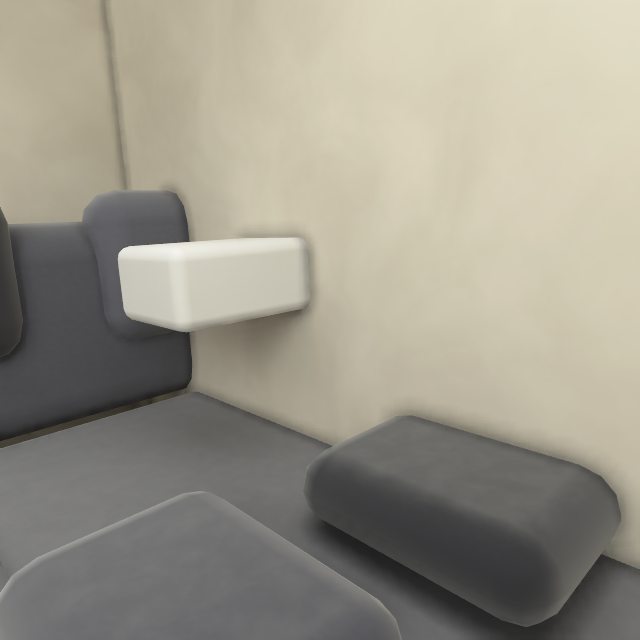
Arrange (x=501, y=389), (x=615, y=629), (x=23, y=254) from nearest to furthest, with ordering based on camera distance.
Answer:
(x=615, y=629) → (x=501, y=389) → (x=23, y=254)

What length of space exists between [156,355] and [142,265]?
2.082 feet

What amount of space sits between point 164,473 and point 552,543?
85.9 cm

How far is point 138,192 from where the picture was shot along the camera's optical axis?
1596mm

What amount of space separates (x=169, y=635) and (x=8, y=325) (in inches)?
41.53

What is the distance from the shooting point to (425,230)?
996mm

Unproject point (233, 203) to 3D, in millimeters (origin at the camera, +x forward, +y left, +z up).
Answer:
(1443, 245, 331)

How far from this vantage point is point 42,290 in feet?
4.67

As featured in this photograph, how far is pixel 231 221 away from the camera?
1.47 meters

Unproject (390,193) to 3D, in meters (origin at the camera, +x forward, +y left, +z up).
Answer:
(1.042, -0.144, 0.259)

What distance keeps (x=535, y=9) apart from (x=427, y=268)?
0.45 m

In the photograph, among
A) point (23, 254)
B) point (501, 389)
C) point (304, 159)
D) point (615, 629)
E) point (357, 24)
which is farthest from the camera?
point (23, 254)

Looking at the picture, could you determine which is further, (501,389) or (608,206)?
(501,389)

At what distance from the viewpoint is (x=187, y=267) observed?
103.1cm

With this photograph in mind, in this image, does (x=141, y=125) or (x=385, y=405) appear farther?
(x=141, y=125)

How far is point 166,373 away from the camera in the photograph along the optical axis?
171.9 cm

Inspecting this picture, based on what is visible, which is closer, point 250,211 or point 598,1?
point 598,1

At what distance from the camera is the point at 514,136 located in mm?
841

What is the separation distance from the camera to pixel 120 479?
118.4 cm

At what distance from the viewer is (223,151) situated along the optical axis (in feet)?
4.71

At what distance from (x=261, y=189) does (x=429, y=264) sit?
1.819 feet

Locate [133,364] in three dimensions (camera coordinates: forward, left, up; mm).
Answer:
(1631, 598, -143)

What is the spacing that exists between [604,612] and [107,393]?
1.39m
